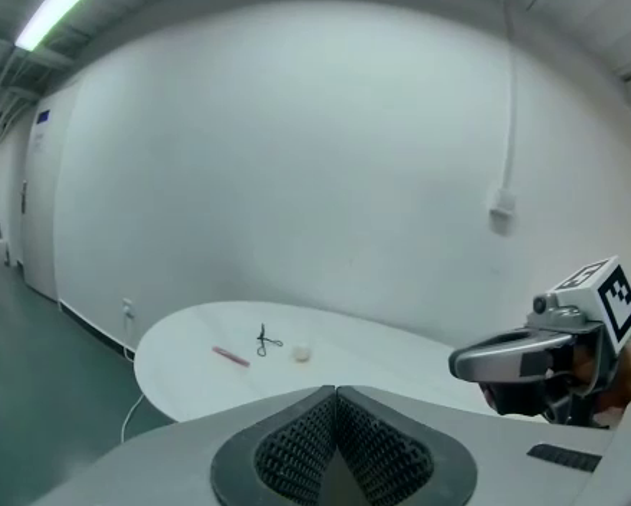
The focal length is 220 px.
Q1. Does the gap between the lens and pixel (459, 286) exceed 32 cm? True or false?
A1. true

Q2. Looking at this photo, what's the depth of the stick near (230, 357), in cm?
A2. roughly 45.3 cm

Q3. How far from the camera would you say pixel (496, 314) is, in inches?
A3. roughly 28.3 in

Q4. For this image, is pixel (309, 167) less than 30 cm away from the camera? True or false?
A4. false

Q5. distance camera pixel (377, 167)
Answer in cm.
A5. roughly 78.1 cm

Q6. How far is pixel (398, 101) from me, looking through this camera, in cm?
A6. roughly 74.0 cm

